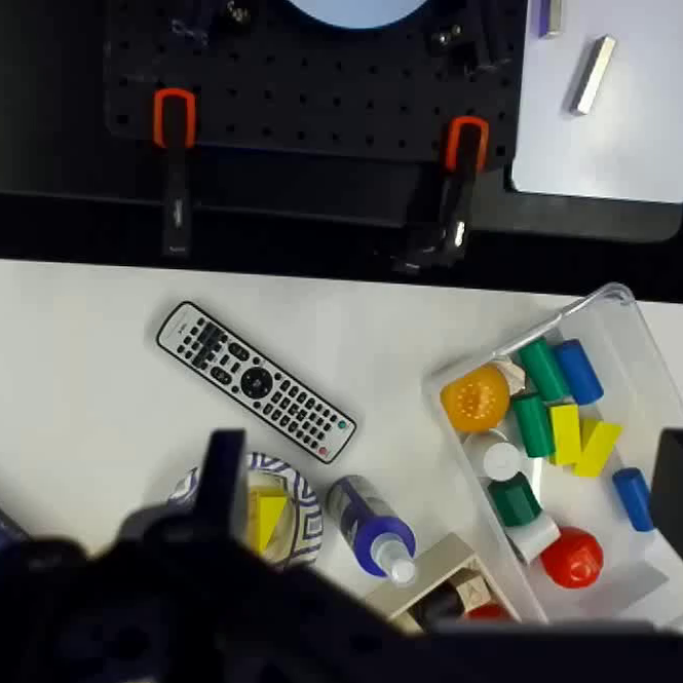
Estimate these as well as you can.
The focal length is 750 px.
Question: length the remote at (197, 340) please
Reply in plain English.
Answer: I make the remote at (197, 340) about 21 cm.

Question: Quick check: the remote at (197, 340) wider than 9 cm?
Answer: no

